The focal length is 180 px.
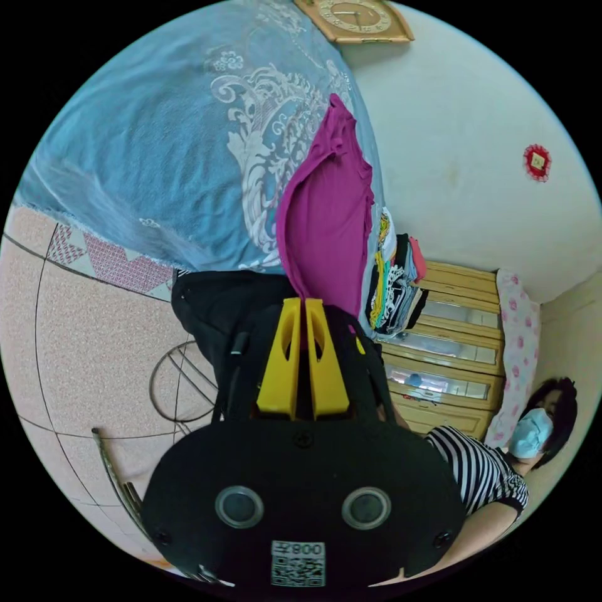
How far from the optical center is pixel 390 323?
4.413 feet

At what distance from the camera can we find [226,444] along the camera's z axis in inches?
1.71

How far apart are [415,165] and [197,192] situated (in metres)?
1.388

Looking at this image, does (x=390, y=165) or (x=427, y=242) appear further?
(x=427, y=242)

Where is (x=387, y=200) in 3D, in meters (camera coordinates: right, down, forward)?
(0.718, -0.909, 1.245)

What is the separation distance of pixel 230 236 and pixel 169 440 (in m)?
1.187

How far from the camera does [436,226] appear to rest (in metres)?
1.277

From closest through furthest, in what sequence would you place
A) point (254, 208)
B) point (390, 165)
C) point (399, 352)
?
point (254, 208) < point (390, 165) < point (399, 352)

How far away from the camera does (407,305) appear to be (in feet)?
4.306

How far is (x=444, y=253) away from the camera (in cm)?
158.9

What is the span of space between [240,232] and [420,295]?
1529mm

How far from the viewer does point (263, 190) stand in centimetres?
20.0

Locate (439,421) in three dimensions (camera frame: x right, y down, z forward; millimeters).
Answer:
(1525, 1275, 1359)

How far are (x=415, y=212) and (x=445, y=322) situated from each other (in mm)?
1246

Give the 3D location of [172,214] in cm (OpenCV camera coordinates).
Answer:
(-13.2, -9.4, 13.5)

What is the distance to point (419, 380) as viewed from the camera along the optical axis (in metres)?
1.612

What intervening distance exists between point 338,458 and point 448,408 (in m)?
2.346

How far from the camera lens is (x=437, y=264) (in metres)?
1.752

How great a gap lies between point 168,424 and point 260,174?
45.35 inches

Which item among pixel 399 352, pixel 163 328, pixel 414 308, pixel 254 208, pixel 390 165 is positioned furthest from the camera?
pixel 399 352

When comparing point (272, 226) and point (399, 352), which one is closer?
point (272, 226)

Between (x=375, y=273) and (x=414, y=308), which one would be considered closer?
(x=375, y=273)

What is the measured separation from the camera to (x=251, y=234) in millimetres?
211
